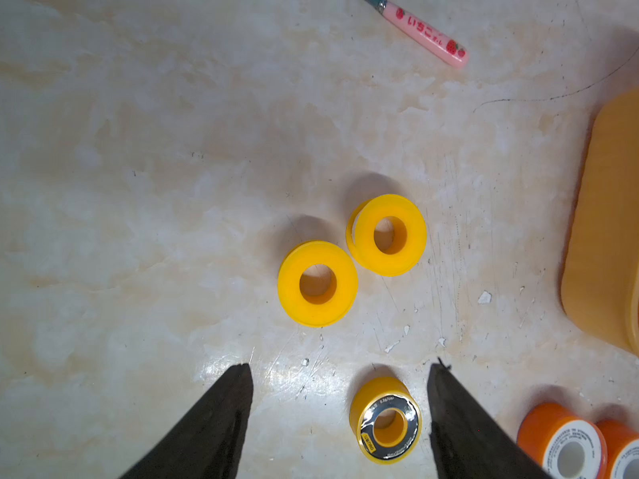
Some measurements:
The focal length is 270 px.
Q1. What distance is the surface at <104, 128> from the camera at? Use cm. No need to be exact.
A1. 19 cm.

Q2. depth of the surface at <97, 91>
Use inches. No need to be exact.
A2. 7 in.

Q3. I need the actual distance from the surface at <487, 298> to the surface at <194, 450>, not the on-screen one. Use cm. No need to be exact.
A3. 25 cm.

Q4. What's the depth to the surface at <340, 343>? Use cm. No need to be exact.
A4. 22 cm.

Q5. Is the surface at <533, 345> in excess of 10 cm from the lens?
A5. Yes.

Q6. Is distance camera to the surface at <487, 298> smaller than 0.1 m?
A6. No.

